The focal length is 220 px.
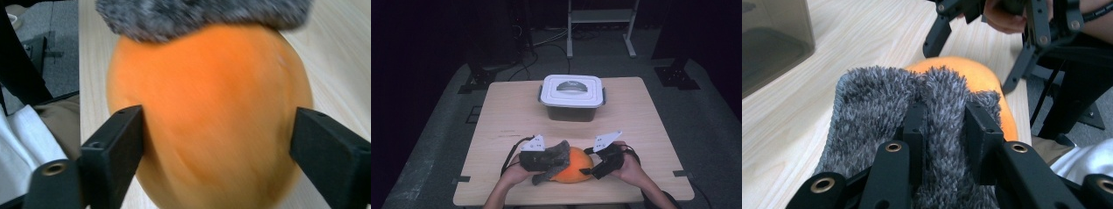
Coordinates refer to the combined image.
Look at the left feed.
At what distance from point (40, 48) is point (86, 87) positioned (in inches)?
51.58

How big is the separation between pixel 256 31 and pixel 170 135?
6.9cm

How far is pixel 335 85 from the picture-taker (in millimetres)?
194

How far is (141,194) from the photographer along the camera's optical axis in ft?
0.552

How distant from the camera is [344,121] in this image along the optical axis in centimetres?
17.6

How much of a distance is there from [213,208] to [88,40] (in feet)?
0.792

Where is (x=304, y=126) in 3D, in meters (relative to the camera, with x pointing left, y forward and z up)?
(-0.046, 0.084, -0.009)

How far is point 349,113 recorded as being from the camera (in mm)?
179

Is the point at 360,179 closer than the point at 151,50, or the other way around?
the point at 360,179

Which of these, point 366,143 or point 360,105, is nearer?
point 366,143

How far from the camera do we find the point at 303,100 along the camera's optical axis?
0.317 feet

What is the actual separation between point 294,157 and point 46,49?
1.516 meters

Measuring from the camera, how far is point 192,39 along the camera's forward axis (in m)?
0.099

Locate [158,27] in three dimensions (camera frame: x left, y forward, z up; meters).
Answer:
(0.012, 0.094, 0.033)

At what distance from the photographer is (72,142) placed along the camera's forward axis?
282 millimetres

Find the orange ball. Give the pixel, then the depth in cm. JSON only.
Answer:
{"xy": [208, 119], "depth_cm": 9.9}

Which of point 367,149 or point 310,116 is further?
point 310,116

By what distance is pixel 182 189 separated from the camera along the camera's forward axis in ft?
0.282
